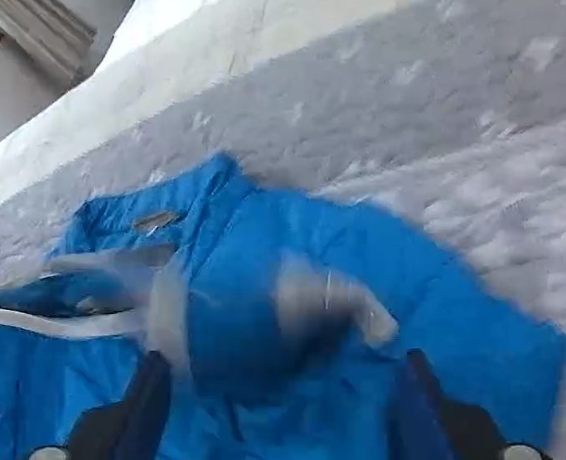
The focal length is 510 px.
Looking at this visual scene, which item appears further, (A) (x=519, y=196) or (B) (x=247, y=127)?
(B) (x=247, y=127)

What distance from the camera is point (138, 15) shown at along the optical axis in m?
1.693

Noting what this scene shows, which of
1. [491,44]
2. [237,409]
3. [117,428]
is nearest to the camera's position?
[117,428]

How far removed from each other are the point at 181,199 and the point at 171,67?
0.771ft

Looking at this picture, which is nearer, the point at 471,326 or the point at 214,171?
the point at 471,326

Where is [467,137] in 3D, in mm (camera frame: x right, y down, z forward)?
(100, -50, 260)

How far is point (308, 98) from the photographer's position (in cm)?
35.4

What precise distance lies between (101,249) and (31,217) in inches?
8.98

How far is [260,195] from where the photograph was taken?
0.303 meters

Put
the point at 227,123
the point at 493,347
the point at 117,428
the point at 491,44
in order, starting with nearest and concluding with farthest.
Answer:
the point at 117,428
the point at 493,347
the point at 491,44
the point at 227,123

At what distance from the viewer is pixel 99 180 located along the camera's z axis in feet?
1.563

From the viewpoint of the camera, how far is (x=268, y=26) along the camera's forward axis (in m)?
0.449

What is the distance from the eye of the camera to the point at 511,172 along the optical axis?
235mm

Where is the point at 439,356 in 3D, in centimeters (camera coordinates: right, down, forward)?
(6.0, 4.9, 18.5)

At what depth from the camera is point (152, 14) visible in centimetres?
160.7

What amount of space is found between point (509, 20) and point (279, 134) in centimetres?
17.5

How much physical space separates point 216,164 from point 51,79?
2010mm

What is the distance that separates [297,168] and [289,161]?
1.2 centimetres

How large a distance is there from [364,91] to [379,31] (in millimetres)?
62

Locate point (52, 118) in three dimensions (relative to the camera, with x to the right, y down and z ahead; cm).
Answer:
(-34.2, -16.6, 69.0)

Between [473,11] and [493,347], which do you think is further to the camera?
[473,11]

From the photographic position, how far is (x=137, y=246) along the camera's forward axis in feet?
1.157

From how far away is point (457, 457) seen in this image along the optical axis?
0.077 m
